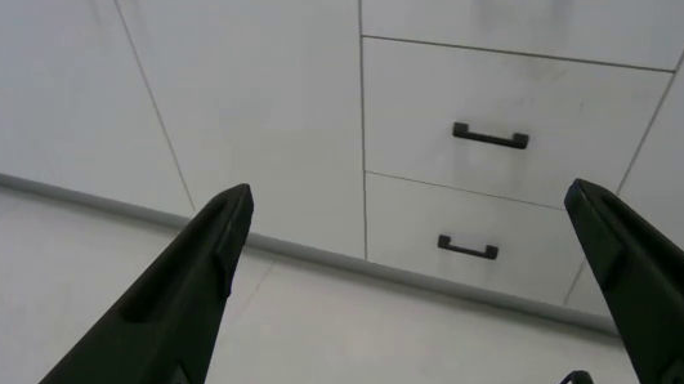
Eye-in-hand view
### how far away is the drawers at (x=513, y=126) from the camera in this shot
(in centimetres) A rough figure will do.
Maybe 56 cm.

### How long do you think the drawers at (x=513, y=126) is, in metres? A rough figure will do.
Around 0.36 m long.

